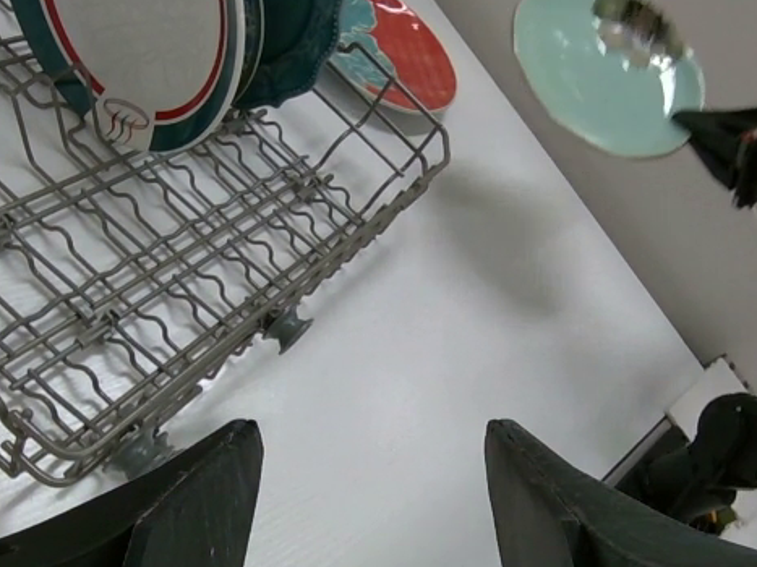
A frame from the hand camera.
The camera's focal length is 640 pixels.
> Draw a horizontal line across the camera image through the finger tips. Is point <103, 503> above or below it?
below
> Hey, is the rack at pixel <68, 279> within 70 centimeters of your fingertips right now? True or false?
true
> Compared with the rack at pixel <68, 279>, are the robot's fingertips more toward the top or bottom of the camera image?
bottom
